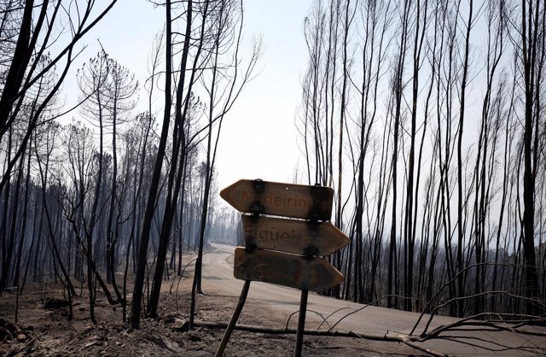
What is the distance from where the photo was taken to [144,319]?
6.43 meters

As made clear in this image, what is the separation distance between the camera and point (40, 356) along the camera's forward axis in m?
4.85

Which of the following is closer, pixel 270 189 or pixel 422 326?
pixel 270 189

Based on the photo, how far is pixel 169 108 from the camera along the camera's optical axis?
581 centimetres

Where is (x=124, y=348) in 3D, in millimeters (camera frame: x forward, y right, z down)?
(4750, -1926, 2203)

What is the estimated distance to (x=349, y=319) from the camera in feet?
23.2

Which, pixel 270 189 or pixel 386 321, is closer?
pixel 270 189

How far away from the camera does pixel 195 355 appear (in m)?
4.56

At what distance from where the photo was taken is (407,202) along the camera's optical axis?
13.7 m

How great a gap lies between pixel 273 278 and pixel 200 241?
10.4ft

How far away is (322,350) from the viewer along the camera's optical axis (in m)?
4.81

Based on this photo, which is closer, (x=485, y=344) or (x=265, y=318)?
(x=485, y=344)

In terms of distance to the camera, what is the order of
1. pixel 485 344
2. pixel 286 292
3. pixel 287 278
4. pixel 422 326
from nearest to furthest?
1. pixel 287 278
2. pixel 485 344
3. pixel 422 326
4. pixel 286 292

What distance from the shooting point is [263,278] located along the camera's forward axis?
326 centimetres

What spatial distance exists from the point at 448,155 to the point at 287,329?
10939mm

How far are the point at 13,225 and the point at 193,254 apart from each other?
94.7ft

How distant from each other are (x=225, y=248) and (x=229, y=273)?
41312 mm

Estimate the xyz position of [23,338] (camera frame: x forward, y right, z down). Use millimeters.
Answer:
(5828, -3983, 2553)

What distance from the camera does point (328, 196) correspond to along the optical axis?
3.23 metres

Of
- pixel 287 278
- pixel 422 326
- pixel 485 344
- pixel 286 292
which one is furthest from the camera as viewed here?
pixel 286 292

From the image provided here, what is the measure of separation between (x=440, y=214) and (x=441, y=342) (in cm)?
1106

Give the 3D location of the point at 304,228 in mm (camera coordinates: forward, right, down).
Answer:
(3229, 283, 441)

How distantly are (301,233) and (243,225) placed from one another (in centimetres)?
54
